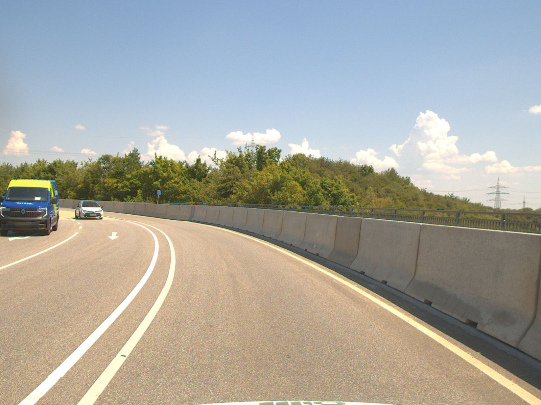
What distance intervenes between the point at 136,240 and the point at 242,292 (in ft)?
43.5

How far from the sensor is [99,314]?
735cm

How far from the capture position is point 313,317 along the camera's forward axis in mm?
7251

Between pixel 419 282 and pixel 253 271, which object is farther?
pixel 253 271

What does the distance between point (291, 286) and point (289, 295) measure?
40.3 inches

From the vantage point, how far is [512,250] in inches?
245

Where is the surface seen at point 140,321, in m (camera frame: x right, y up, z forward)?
(-1.65, -1.45, 6.97)

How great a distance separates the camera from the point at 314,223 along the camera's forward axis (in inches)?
664

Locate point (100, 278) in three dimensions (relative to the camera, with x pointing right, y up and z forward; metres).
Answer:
(-3.41, -1.46, 10.97)

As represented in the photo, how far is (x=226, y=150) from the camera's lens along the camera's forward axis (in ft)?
185

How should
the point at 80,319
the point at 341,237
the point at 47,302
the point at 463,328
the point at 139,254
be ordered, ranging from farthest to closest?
the point at 139,254
the point at 341,237
the point at 47,302
the point at 80,319
the point at 463,328

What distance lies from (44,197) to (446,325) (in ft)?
75.3

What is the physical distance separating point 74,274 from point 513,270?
884 centimetres

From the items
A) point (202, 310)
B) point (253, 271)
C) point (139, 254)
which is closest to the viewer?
point (202, 310)

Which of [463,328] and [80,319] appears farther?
[80,319]

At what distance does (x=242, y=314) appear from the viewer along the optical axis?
24.0 feet

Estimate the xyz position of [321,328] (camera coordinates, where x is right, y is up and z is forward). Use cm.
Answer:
(62, -145, 657)

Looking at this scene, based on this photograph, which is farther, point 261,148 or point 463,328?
point 261,148

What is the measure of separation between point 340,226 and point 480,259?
737 cm

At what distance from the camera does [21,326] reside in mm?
6701

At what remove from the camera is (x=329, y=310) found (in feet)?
25.3

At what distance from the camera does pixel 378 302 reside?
8394mm

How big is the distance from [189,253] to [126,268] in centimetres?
379
